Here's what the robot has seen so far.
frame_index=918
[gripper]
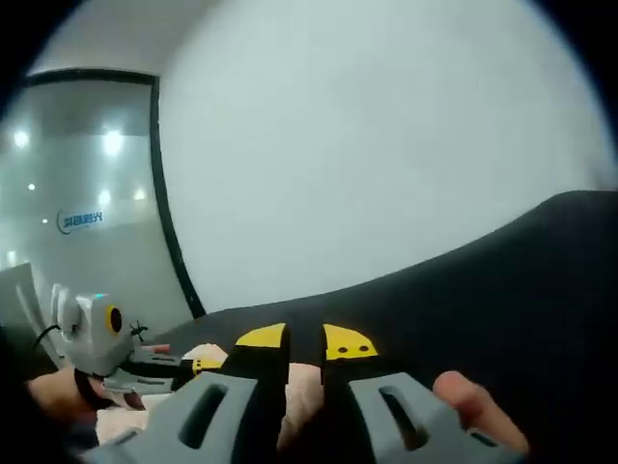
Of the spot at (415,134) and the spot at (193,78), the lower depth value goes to the spot at (415,134).
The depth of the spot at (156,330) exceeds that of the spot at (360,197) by 21.7 centimeters.
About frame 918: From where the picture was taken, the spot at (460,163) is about 27.5 centimeters away.
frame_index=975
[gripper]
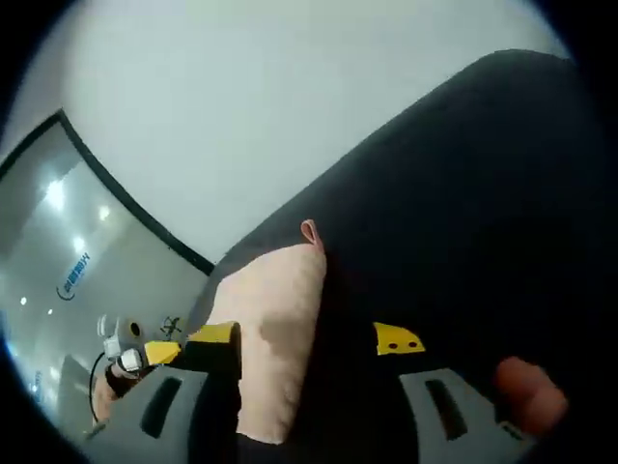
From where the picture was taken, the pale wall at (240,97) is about 35.9 centimeters away.
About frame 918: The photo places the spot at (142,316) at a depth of 57.3 centimeters.
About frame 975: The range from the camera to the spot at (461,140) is 14.3 centimeters.
